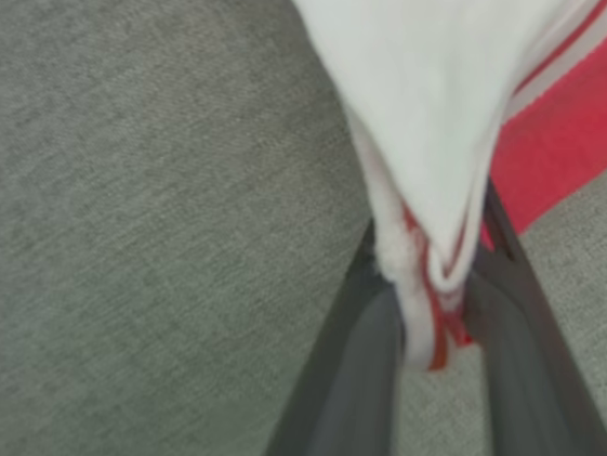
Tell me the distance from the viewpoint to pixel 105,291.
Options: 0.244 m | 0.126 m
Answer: 0.126 m
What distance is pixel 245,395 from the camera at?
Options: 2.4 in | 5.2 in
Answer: 5.2 in
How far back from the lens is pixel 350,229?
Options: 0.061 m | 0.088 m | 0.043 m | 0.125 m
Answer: 0.125 m
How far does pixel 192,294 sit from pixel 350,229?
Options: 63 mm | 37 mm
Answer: 37 mm
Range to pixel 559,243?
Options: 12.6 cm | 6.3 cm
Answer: 12.6 cm
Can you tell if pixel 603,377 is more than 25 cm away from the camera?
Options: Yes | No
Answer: No
